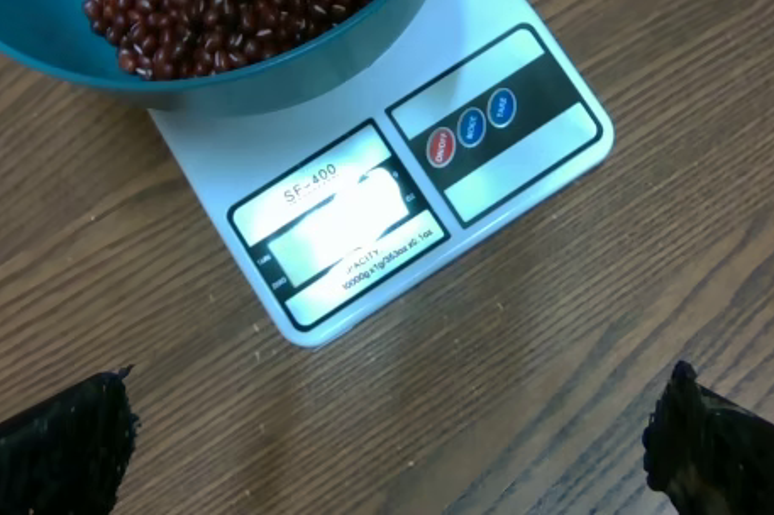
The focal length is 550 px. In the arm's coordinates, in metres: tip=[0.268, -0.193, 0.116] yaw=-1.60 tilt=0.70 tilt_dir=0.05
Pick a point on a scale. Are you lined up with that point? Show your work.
Scale: pixel (356, 183)
Where the gripper would land, going straight down: (419, 372)
Error right in the picture ~ -0.024 m
Error up in the picture ~ 0.070 m
Picture right, in the arm's axes = (cos(yaw), sin(yaw)) = (cos(-1.60), sin(-1.60)) = (-0.029, -1.000)
Picture up, in the arm's axes = (-sin(yaw), cos(yaw)) = (1.000, -0.029)
Move = error right * picture right + error up * picture up = -0.024 * (-0.029, -1.000) + 0.070 * (1.000, -0.029) = (0.071, 0.022) m
Goal = tip + move = (0.268, -0.193) + (0.071, 0.022) = (0.339, -0.171) m
Length of the move = sqrt(0.071**2 + 0.022**2) = 0.074 m
Lined up (within 0.02 m)? 0.074 >= 0.02, so no
